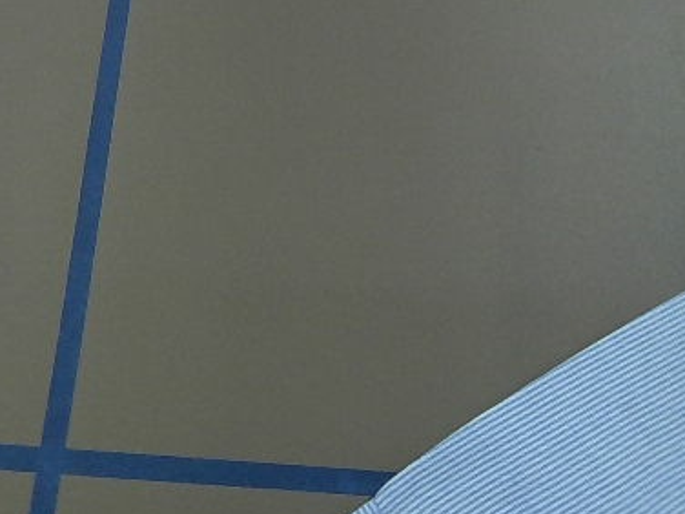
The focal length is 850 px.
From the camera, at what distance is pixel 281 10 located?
407mm

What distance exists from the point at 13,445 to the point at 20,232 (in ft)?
0.293

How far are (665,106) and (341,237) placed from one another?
17.6cm

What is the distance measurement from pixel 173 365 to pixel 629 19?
0.931 feet

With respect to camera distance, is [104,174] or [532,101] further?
[532,101]

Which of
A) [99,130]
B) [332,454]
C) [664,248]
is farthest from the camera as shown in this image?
[664,248]

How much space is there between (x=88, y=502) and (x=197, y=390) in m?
0.060

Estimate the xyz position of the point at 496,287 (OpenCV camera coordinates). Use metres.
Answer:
(0.068, 0.013, 0.382)

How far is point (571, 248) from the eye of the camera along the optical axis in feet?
1.289

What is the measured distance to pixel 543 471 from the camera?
35.6cm

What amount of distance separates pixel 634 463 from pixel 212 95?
0.243 metres

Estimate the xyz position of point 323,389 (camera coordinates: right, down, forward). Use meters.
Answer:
(-0.008, 0.055, 0.357)

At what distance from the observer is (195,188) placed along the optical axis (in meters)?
0.374

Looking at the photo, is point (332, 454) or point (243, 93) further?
point (243, 93)

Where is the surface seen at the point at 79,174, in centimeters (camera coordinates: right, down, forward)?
(-11.7, -3.7, 36.7)

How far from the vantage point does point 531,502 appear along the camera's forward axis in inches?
13.84

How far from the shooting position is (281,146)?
0.386m

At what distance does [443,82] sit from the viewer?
40.8 cm

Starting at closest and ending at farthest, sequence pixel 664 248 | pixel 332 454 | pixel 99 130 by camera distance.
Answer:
pixel 332 454
pixel 99 130
pixel 664 248

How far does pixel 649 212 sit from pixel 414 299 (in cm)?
12.1

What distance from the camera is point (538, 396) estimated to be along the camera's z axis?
1.208 ft

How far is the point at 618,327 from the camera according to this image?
15.16 inches

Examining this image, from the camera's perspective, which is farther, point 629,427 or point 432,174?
point 432,174
